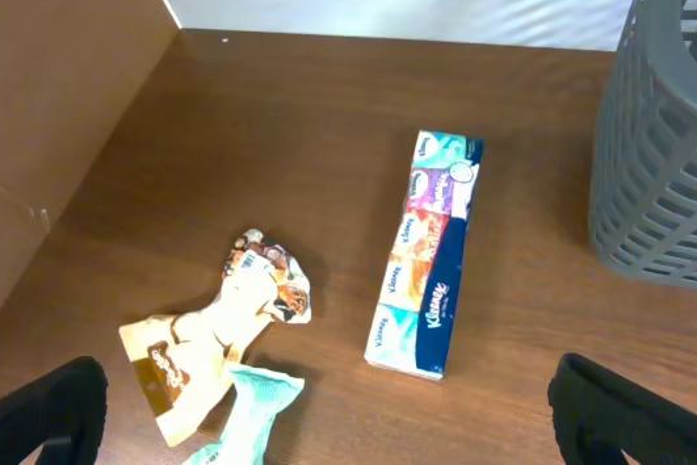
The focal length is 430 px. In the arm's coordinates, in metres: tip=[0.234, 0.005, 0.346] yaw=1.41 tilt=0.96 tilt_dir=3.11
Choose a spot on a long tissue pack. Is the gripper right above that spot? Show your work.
Long tissue pack: at (410, 339)
Spot straight below the gripper: (408, 440)
Gap right in the picture ≈ 0.008 m
Gap up in the picture ≈ 0.082 m
Picture right, in the arm's axes = (cos(yaw), sin(yaw)) = (cos(1.41), sin(1.41)) = (0.160, 0.987)
Picture up, in the arm's axes = (-sin(yaw), cos(yaw)) = (-0.987, 0.160)
Move = gap right × picture right + gap up × picture up = 0.008 × (0.160, 0.987) + 0.082 × (-0.987, 0.160) = (-0.080, 0.021) m
New position = tip + move = (0.234, 0.005) + (-0.080, 0.021) = (0.154, 0.026) m
Length of the move = √((-0.080)² + 0.021²) = 0.083 m
Lined up (within 0.02 m)? 0.083 ≥ 0.02, so no
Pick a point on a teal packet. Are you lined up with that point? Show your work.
Teal packet: at (269, 390)
Spot straight below the gripper: (408, 440)
Gap right in the picture ≈ -0.136 m
Gap up in the picture ≈ 0.043 m
Picture right, in the arm's axes = (cos(yaw), sin(yaw)) = (cos(1.41), sin(1.41)) = (0.160, 0.987)
Picture up, in the arm's axes = (-sin(yaw), cos(yaw)) = (-0.987, 0.160)
Move = gap right × picture right + gap up × picture up = -0.136 × (0.160, 0.987) + 0.043 × (-0.987, 0.160) = (-0.064, -0.127) m
New position = tip + move = (0.234, 0.005) + (-0.064, -0.127) = (0.170, -0.122) m
Length of the move = √((-0.064)² + (-0.127)²) = 0.142 m
Lined up (within 0.02 m)? 0.142 ≥ 0.02, so no
